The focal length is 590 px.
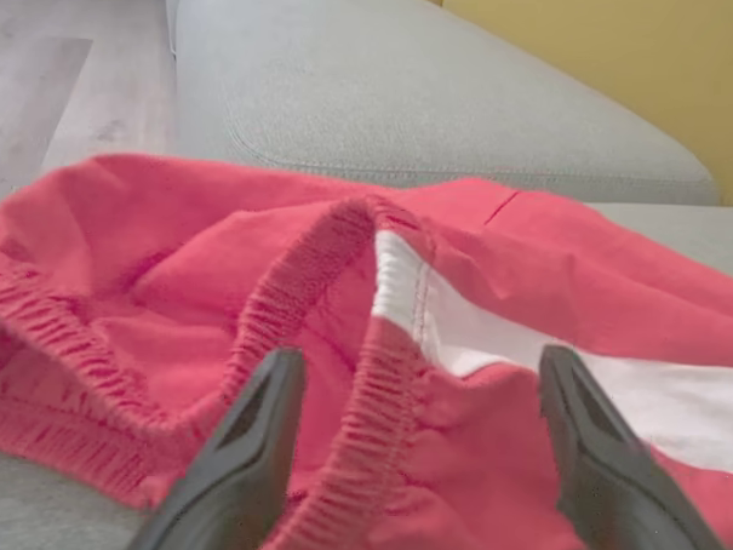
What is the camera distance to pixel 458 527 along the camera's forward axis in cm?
12.9

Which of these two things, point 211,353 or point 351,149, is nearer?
point 211,353

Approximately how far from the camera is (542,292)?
16.7 centimetres

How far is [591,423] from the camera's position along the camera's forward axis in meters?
0.084

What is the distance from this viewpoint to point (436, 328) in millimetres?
146

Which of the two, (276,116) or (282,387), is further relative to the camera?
(276,116)

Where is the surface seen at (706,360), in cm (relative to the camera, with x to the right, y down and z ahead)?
(10.6, 2.7, 17.5)

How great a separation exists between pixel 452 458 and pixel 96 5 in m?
2.832

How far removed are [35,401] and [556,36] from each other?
1050 mm

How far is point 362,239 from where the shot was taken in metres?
0.151

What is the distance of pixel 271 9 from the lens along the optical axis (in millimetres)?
898

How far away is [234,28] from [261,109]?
0.323 m

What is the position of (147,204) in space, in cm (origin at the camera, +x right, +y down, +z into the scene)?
(-7.5, -2.4, 21.2)

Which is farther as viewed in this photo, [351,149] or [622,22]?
[622,22]

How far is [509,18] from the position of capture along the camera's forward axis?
46.39 inches

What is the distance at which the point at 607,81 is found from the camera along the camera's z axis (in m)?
0.892

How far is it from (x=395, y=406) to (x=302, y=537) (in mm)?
32
